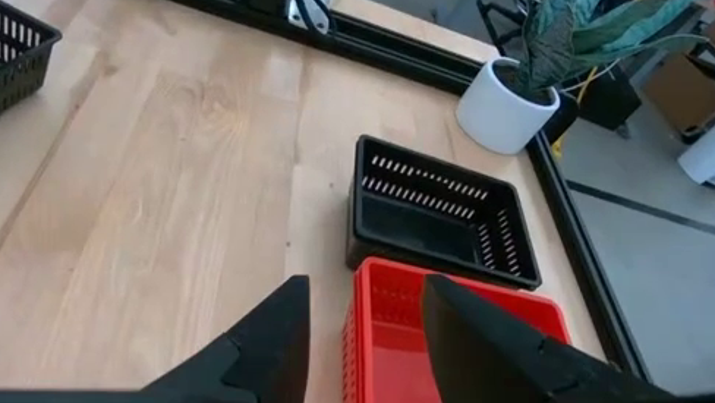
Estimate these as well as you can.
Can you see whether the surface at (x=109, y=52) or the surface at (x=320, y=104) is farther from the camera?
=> The surface at (x=320, y=104).
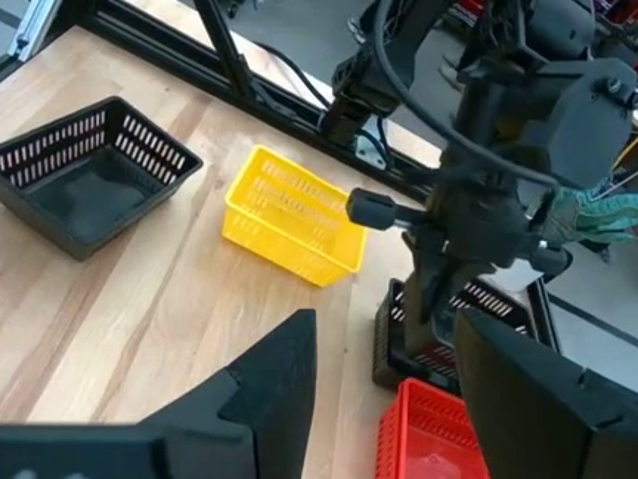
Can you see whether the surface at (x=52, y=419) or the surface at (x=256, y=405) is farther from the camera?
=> The surface at (x=52, y=419).
